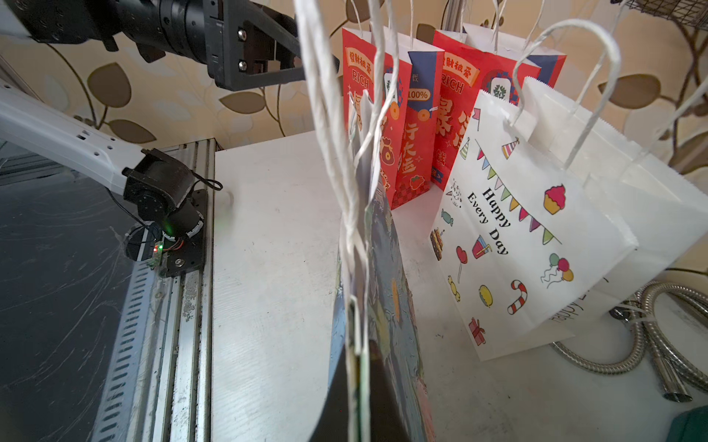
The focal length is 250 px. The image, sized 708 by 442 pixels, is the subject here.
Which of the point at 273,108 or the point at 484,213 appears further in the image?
the point at 273,108

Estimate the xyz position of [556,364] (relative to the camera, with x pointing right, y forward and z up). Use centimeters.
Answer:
(26.9, 33.8, -18.9)

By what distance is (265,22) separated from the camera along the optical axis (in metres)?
0.205

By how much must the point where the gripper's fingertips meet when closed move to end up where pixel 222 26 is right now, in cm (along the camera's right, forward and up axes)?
(-11.1, 10.3, 19.2)

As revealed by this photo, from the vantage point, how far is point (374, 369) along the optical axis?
7.0 centimetres

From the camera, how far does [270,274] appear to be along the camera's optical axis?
436 millimetres

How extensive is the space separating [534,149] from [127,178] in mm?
518

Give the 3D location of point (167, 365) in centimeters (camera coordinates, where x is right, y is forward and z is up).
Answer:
(-27.2, 34.9, -19.6)

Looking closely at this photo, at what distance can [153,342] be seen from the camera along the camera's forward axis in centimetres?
36.6

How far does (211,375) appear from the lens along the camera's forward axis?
1.130 ft

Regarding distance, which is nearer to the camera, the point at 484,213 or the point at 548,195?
the point at 548,195

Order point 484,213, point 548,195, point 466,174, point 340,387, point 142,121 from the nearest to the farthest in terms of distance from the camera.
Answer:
1. point 340,387
2. point 548,195
3. point 484,213
4. point 466,174
5. point 142,121

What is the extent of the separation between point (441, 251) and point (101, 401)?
1.667ft

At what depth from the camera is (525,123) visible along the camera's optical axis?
24.1cm

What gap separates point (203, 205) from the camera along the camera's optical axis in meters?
0.532

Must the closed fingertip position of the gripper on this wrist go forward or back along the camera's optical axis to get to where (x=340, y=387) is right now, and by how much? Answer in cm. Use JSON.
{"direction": "back", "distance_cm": 2.7}

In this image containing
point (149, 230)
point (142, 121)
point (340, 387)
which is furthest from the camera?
point (142, 121)

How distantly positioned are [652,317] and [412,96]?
0.460 meters

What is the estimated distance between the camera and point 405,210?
0.524 meters

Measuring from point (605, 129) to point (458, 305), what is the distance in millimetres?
270

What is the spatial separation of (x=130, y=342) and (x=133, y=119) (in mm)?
523

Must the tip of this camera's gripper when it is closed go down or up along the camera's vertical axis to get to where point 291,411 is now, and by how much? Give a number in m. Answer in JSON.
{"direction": "down", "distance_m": 0.180}

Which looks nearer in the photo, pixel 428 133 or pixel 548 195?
pixel 548 195

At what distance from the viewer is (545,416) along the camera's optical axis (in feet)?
0.998

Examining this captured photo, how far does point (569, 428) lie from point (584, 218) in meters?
0.273

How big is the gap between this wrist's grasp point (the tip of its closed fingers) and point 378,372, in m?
0.026

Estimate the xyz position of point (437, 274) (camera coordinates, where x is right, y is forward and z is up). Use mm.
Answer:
(133, 427, -93)
